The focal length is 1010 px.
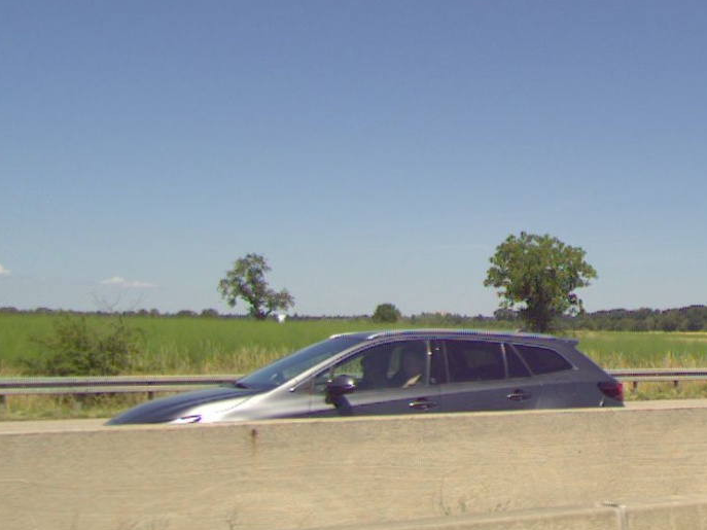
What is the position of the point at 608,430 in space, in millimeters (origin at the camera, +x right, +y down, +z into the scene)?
(1508, 939, 5813)

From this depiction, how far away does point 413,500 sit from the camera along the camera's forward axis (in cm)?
532

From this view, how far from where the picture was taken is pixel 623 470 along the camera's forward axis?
5785 millimetres

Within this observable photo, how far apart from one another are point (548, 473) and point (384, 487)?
0.99 meters

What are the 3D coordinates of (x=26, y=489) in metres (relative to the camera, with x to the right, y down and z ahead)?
(-1.40, 0.95, 4.77)

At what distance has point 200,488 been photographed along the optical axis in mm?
5008

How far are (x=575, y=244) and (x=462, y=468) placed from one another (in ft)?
219

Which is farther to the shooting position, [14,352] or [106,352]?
[14,352]

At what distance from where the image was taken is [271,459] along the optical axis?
16.8 feet

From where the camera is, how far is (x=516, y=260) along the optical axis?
67936mm

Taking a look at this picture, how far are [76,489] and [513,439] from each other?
223 cm

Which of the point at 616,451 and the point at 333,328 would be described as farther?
the point at 333,328

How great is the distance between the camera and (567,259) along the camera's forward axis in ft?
229

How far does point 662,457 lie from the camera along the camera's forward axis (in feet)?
19.4

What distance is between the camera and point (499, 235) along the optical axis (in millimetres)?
72032

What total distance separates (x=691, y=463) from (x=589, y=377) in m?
3.28

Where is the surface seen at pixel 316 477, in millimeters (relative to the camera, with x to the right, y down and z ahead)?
(-168, 1017, 5151)

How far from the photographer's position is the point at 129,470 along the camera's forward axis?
4.90 m

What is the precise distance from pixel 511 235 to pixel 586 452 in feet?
213

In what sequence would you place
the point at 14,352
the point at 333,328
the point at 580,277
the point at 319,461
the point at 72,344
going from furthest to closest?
the point at 580,277 → the point at 333,328 → the point at 14,352 → the point at 72,344 → the point at 319,461

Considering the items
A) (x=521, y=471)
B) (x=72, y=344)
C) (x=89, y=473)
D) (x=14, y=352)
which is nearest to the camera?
(x=89, y=473)

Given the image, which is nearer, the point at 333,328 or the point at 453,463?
the point at 453,463

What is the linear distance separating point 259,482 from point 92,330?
22894mm
